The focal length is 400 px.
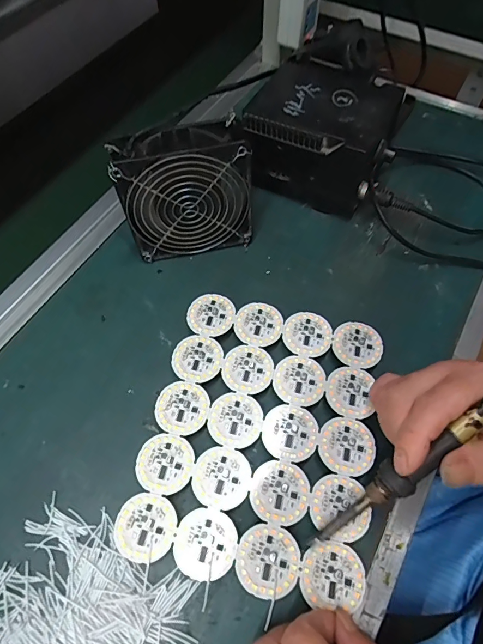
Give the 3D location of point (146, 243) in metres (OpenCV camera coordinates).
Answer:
(-0.096, -0.080, 0.401)

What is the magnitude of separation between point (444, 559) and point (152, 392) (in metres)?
0.28

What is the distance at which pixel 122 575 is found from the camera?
0.28 m

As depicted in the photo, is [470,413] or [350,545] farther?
[350,545]

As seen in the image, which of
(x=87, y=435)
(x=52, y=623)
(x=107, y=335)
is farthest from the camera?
(x=107, y=335)

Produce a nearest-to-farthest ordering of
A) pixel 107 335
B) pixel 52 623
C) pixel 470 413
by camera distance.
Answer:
pixel 470 413 < pixel 52 623 < pixel 107 335

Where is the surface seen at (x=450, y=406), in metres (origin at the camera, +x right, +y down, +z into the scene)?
(0.124, 0.050, 0.235)

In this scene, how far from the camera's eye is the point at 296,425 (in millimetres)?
319

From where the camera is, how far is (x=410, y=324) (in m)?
0.39

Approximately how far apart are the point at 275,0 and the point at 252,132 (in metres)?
0.25

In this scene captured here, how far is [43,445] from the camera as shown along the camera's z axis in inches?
13.15

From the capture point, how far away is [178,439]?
12.46 inches

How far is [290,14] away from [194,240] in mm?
356

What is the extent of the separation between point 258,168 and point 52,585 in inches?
16.70

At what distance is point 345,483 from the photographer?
29.9 cm

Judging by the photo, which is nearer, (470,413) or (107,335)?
(470,413)

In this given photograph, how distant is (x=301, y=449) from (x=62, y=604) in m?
0.20

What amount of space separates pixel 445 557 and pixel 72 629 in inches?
11.47

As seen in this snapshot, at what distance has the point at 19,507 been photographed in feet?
1.02

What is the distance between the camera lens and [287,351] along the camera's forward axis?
35.2cm

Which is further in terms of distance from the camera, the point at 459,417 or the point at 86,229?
the point at 86,229

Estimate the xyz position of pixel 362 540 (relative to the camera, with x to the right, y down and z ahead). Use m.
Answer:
(0.087, 0.157, 0.284)

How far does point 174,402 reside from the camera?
33.1 cm
